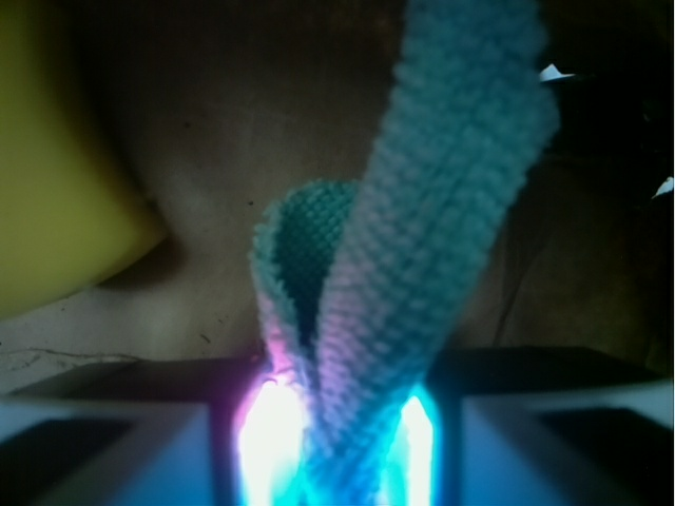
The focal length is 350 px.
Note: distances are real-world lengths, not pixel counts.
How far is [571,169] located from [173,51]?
9.1cm

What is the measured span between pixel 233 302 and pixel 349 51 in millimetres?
61

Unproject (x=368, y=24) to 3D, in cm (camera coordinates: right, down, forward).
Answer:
(1.0, -5.0, 7.3)

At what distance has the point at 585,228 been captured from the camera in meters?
0.07

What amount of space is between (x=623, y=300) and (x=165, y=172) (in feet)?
0.35

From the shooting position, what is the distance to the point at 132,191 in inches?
3.03

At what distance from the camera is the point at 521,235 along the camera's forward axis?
77mm

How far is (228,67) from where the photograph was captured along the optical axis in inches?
2.97

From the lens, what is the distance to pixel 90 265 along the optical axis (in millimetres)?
74

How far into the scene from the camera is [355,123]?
0.251 ft

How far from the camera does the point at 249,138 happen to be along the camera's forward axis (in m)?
0.08

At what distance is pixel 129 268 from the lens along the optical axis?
0.08m

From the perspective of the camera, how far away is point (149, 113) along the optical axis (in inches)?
2.99

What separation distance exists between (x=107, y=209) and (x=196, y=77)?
0.04 meters

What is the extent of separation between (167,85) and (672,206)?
11.3cm

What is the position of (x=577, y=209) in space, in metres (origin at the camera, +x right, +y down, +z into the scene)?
(0.055, -0.010, 0.072)

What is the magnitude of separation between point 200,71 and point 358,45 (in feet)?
0.12

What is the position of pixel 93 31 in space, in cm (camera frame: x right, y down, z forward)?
(-5.2, -5.2, 7.3)
